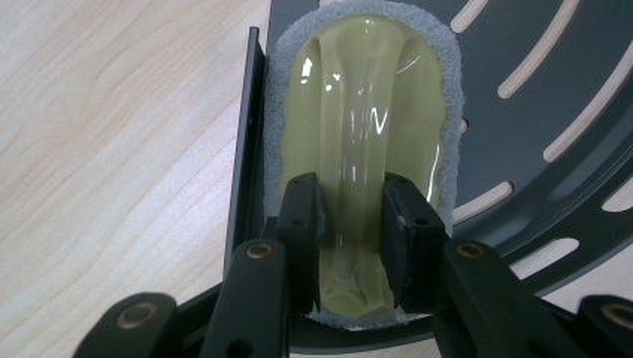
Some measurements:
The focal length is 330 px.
<question>Find the distance between the spot at x=236, y=287 and the camera. Use mm.</question>
<answer>61</answer>
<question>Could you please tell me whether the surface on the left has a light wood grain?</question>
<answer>Yes, it does.</answer>
<question>depth of the sponge @ x=359, y=140
Use mm.</question>
<answer>96</answer>
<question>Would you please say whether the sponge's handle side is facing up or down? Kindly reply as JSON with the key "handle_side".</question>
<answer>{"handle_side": "up"}</answer>
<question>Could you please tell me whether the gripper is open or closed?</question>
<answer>Closed, around the green handle.</answer>
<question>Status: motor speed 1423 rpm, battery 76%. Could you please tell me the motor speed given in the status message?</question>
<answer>The motor speed is 1423 rpm.</answer>
